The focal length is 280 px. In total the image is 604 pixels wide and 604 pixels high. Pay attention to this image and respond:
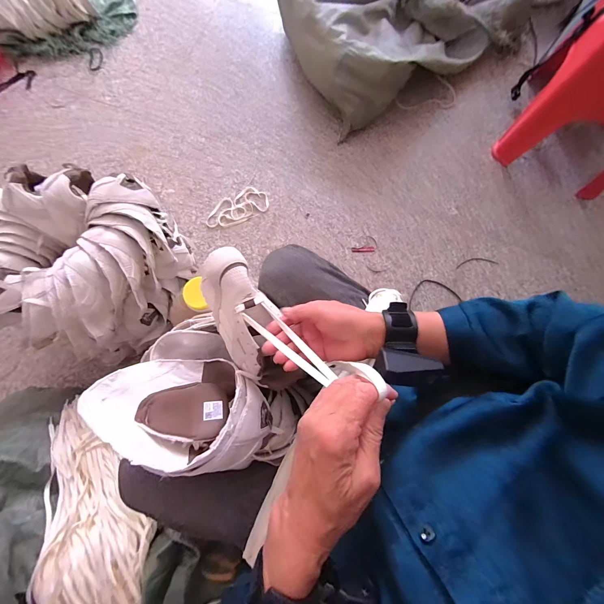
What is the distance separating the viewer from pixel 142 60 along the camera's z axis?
41.98 inches

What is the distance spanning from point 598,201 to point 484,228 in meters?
0.370

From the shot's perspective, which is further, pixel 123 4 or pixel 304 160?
pixel 123 4

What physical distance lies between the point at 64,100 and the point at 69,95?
0.085ft

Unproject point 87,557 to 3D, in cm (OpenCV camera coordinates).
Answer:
(-40.2, 47.8, 52.5)

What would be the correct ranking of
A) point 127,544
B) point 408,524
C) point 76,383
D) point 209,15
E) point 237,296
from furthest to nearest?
point 209,15
point 76,383
point 127,544
point 237,296
point 408,524

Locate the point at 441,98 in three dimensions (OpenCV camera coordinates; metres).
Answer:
(0.502, -0.733, 1.009)

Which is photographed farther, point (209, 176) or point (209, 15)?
point (209, 15)

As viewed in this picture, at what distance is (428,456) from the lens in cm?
24.6

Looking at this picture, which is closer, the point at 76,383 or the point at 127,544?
the point at 127,544

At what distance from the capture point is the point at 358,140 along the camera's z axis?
0.980 meters

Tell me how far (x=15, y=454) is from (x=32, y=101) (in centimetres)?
123.4

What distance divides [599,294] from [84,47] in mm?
1994

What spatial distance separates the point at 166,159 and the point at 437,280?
1009 millimetres

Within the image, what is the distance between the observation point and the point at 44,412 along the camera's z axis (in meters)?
0.666

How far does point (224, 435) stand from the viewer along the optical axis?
342 millimetres

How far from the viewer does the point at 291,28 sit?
951 millimetres

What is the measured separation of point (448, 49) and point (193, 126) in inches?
39.03

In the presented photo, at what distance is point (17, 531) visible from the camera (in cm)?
50.5

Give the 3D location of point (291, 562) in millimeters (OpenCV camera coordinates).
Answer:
(-8, 192, 207)

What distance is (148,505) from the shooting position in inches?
16.66

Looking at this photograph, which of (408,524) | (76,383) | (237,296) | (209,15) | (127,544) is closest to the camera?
(408,524)

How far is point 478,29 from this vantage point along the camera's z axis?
930 millimetres
